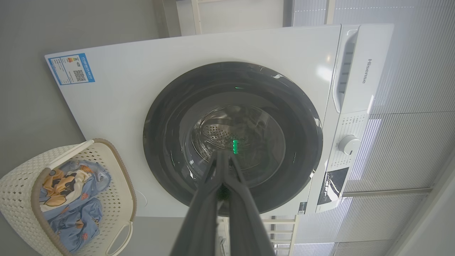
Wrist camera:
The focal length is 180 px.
The blue label sticker has a width of 6.7 cm.
